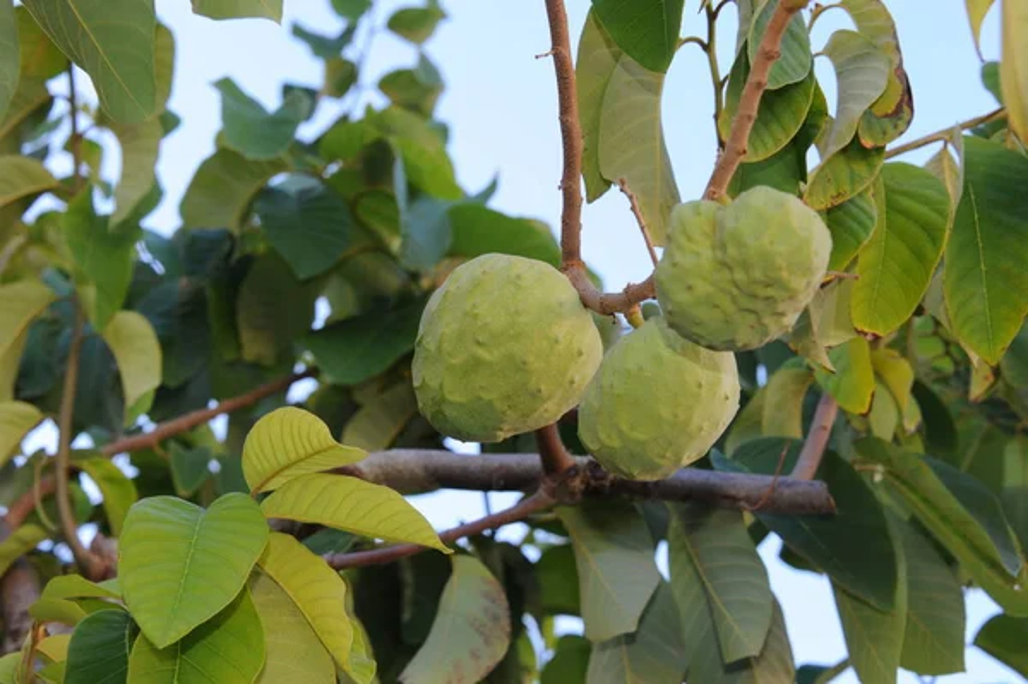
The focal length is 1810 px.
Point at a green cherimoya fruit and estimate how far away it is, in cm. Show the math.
Pixel: (502, 348)
Edges: (432, 424), (567, 282)
Size in pixels = √((567 − 432)² + (424 − 282)²) = 196 px
Physical size ≈ 7.9 cm
Distance from the camera = focal length × physical size / size in pixels = 1810 × 7.9 / 196 = 73.0 cm
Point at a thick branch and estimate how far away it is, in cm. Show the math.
Pixel: (585, 480)
Edges: (338, 470), (831, 501)
Size in pixels = √((831 − 338)² + (501 − 470)²) = 494 px
Physical size ≈ 25.8 cm
Distance from the camera = focal length × physical size / size in pixels = 1810 × 25.8 / 494 = 94.5 cm
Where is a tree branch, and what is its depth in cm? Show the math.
Pixel: (448, 535)
Edges: (333, 568), (555, 501)
Size in pixels = √((555 − 333)² + (568 − 501)²) = 232 px
Physical size ≈ 11.8 cm
Distance from the camera = focal length × physical size / size in pixels = 1810 × 11.8 / 232 = 92.1 cm
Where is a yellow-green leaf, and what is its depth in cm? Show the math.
Pixel: (352, 508)
Edges: (274, 491), (449, 551)
Size in pixels = √((449 − 274)² + (551 − 491)²) = 185 px
Physical size ≈ 8.0 cm
Distance from the camera = focal length × physical size / size in pixels = 1810 × 8.0 / 185 = 78.3 cm
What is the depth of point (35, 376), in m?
1.324
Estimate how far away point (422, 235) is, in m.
1.196
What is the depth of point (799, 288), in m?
0.660
